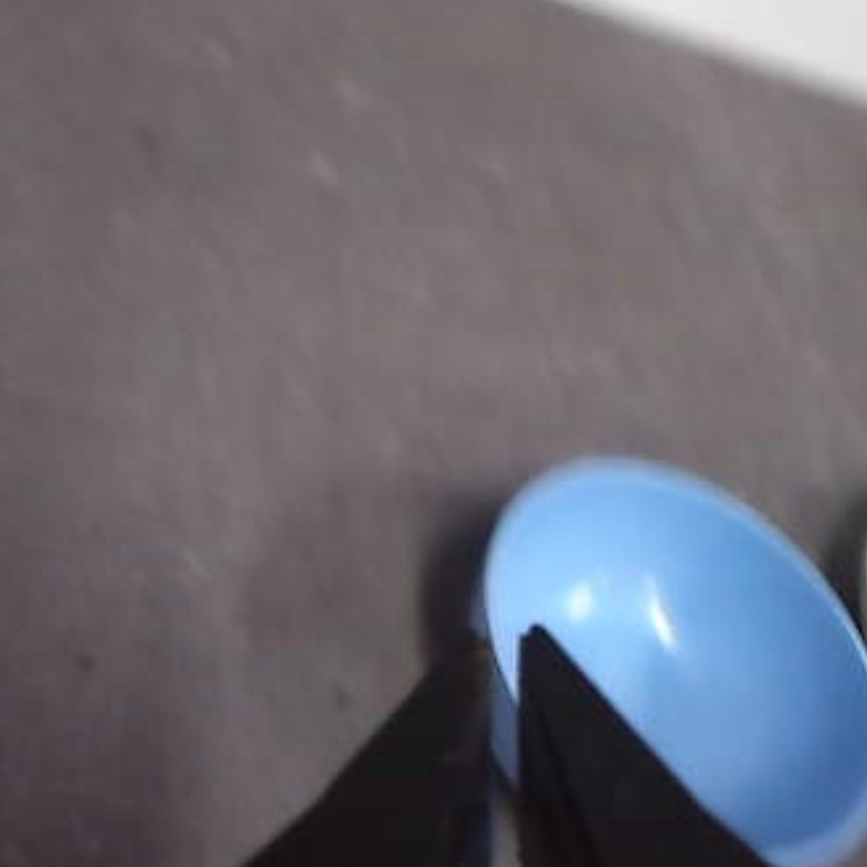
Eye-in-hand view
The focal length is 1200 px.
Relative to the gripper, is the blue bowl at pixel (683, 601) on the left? No
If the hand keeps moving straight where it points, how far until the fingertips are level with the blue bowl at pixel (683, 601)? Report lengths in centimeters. Approx. 25.6 cm
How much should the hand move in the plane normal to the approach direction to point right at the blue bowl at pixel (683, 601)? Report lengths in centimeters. Right: 6.0 cm; down: 14.7 cm
